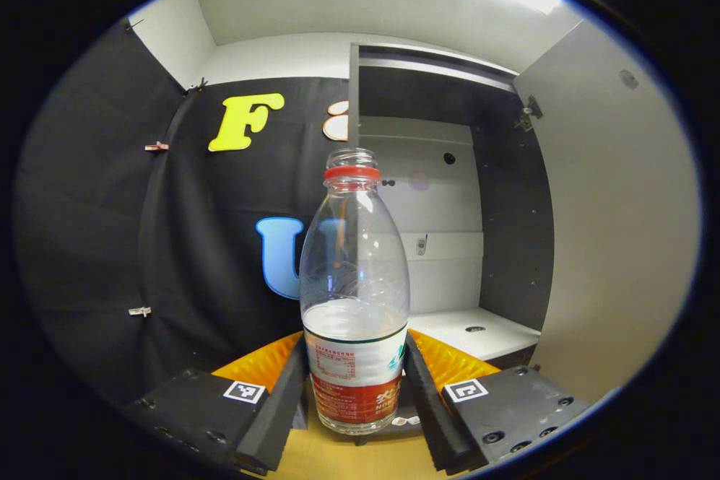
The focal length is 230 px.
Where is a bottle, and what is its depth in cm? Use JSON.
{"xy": [355, 299], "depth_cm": 10.1}
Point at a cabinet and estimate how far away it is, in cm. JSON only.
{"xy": [442, 213], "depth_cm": 55.6}
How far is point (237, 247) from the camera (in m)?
0.695
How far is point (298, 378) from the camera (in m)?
0.094
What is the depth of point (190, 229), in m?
0.673
